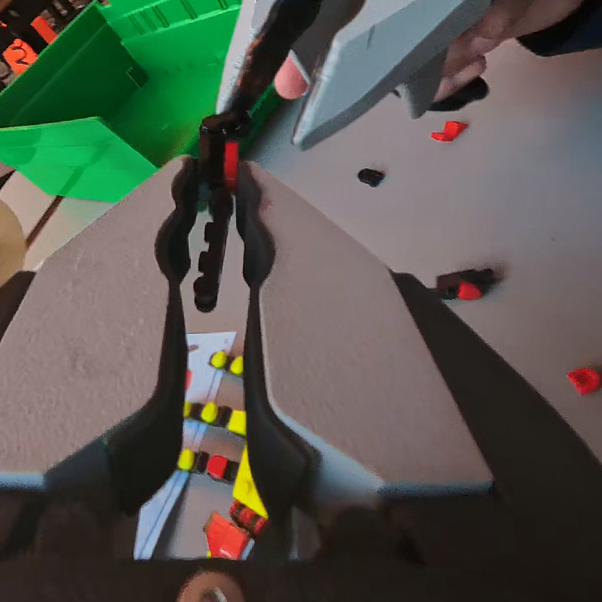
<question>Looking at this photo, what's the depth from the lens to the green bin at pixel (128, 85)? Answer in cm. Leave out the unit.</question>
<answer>59.1</answer>
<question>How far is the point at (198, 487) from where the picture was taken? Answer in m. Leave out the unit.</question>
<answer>0.256</answer>
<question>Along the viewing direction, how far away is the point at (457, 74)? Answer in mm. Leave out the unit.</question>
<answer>223</answer>
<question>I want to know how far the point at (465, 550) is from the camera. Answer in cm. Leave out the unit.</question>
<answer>6.6</answer>
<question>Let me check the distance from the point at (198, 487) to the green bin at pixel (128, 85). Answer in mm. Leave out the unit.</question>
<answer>496</answer>
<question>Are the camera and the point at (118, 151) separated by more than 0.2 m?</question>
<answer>yes</answer>
